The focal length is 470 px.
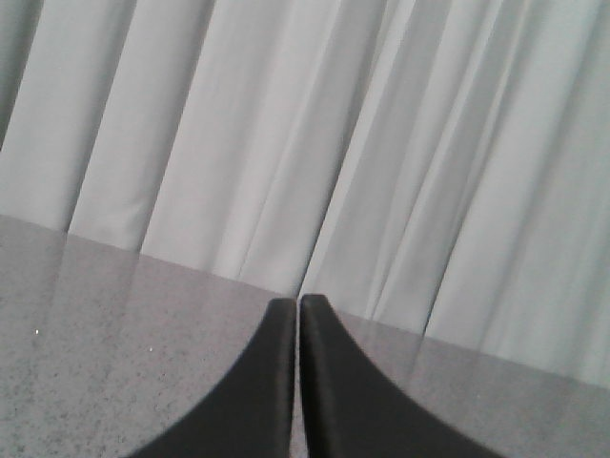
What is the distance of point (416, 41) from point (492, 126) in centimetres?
18.6

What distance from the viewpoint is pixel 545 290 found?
2.713 ft

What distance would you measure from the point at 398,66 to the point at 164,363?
55.1 centimetres

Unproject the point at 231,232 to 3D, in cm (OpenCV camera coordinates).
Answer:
(-10.7, 4.0, 79.6)

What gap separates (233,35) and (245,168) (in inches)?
8.23

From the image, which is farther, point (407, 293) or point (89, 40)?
point (407, 293)

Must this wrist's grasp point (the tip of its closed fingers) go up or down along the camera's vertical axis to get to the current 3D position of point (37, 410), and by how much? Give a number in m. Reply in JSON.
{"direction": "down", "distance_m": 0.117}

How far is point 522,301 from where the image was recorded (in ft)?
2.71

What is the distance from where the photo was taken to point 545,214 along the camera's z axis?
2.636 feet

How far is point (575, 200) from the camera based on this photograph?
797mm

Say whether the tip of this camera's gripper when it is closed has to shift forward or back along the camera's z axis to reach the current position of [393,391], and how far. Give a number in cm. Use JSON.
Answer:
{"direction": "back", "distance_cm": 4.5}

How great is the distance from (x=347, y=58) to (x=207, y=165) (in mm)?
284

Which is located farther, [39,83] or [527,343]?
[527,343]

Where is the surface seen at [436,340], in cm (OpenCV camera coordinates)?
(24.2, 22.4, 80.5)

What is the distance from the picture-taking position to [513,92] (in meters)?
0.75

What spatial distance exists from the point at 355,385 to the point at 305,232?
723mm

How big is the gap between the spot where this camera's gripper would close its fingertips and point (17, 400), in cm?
32.5

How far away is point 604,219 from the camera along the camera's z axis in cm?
80.2

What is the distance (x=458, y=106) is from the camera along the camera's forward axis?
75.9 cm

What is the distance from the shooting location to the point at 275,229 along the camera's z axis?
0.79 meters

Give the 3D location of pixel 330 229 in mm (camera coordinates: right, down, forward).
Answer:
(61, 35, 790)

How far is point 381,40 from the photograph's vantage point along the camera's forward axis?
746 mm

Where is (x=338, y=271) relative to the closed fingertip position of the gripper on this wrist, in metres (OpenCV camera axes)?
(0.076, 0.077, 0.681)

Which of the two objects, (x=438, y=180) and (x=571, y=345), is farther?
(x=571, y=345)

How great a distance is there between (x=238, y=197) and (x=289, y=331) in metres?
0.71
